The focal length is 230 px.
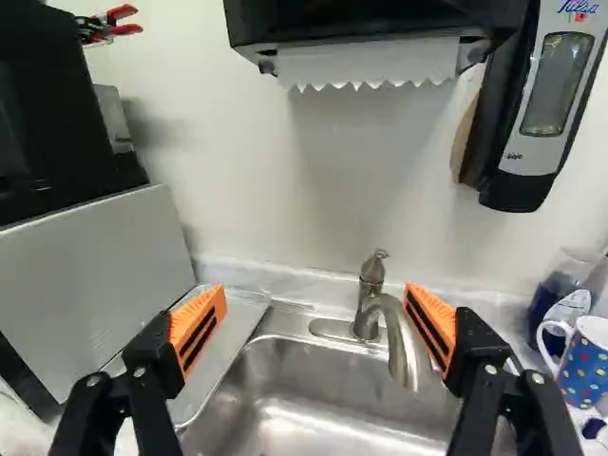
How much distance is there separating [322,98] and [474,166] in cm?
30.2

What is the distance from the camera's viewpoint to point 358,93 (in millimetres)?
420

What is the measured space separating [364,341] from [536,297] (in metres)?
0.343

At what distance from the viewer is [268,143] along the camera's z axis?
498mm

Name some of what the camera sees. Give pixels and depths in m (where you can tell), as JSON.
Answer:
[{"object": "tray", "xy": [229, 347], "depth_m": 0.495}, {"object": "faucet", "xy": [399, 332], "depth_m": 0.284}, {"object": "polka-dot mug", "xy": [581, 365]}, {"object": "paper towel dispenser", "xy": [370, 57], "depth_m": 0.240}, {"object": "sink basin", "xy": [323, 404], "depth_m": 0.542}]

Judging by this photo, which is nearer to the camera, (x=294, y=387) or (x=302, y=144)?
(x=302, y=144)

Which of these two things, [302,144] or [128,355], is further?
[302,144]

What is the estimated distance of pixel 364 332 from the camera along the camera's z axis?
49.0 cm

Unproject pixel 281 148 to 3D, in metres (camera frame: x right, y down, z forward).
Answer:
(-0.068, -0.196, 0.496)

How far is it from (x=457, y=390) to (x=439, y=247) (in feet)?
1.468

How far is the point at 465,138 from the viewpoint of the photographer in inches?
16.15

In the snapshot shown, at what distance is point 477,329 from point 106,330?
58.4cm

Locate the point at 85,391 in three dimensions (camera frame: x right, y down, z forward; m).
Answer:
(-0.098, 0.066, 0.094)

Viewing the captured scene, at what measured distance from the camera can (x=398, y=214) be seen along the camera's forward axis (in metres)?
0.498

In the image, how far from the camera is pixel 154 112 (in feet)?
1.729

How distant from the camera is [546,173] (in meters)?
0.324

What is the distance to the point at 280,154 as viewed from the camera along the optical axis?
19.77 inches

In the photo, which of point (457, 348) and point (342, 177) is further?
point (342, 177)
